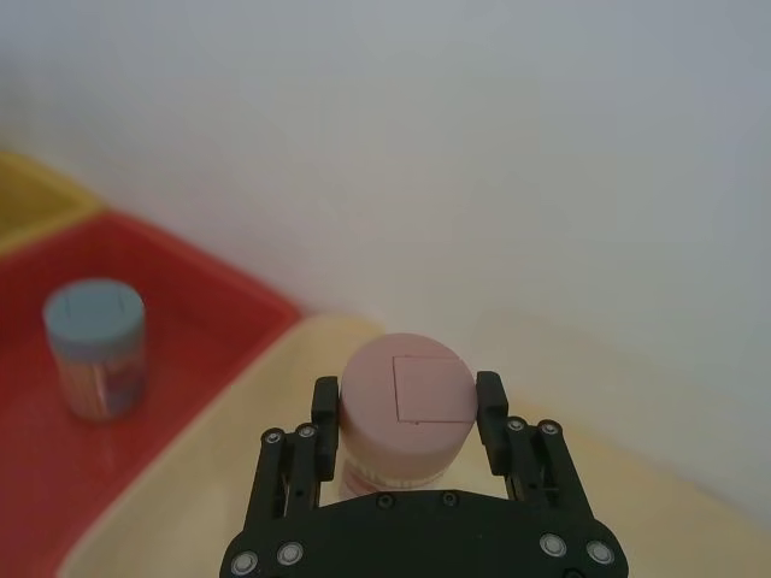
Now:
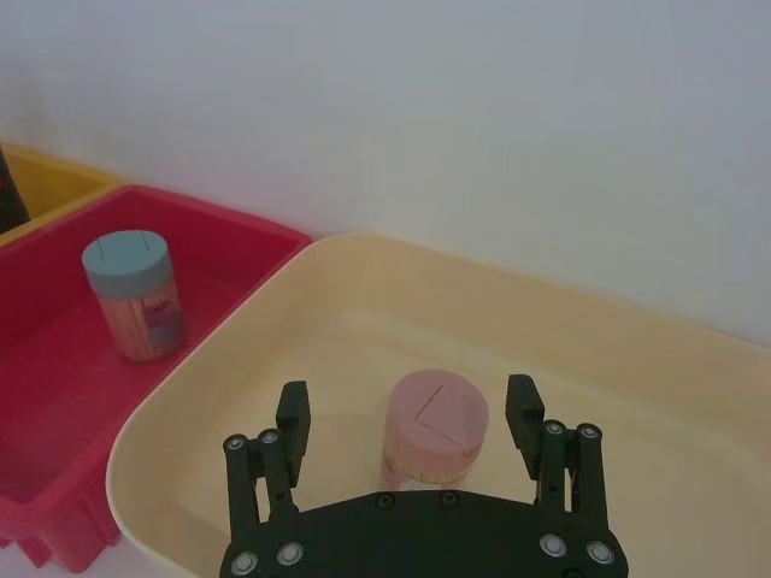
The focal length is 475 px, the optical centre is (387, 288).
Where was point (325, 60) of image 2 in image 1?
[351, 142]
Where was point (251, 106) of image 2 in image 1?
[259, 164]
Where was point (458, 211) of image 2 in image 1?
[458, 315]
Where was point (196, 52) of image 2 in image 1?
[210, 97]
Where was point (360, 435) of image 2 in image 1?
hidden
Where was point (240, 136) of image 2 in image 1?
[241, 190]
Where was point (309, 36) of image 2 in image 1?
[338, 115]
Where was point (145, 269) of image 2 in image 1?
[116, 336]
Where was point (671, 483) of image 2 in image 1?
out of view
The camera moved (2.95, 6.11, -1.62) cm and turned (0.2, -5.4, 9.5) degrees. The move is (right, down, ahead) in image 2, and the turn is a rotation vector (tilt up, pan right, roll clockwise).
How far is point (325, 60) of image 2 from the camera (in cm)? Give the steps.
Same point in image 1: (351, 142)
Lens distortion: small
Without the rotation = (351, 142) rotated by (-0.2, 5.4, -9.5) degrees = (372, 149)
Parallax in y = 149 − 60 = 89 px
Pixels from centre = 149 − 288 = -139 px
Depth = (focal length × move down − pixels from centre × move ahead) / parallax = (475 × 6.11 − (-139) × (-1.62)) / 89 = (2902.25 − 225.18) / 89 = 2677.07 / 89 = 30.1 cm
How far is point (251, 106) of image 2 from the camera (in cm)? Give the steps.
Same point in image 1: (259, 164)
Lens distortion: small
Without the rotation = (259, 164) rotated by (-0.2, 5.4, -9.5) degrees = (288, 187)
Parallax in y = 187 − 106 = 81 px
Pixels from centre = 187 − 288 = -101 px
Depth = (focal length × move down − pixels from centre × move ahead) / parallax = (475 × 6.11 − (-101) × (-1.62)) / 81 = (2902.25 − 163.62) / 81 = 2738.63 / 81 = 33.8 cm
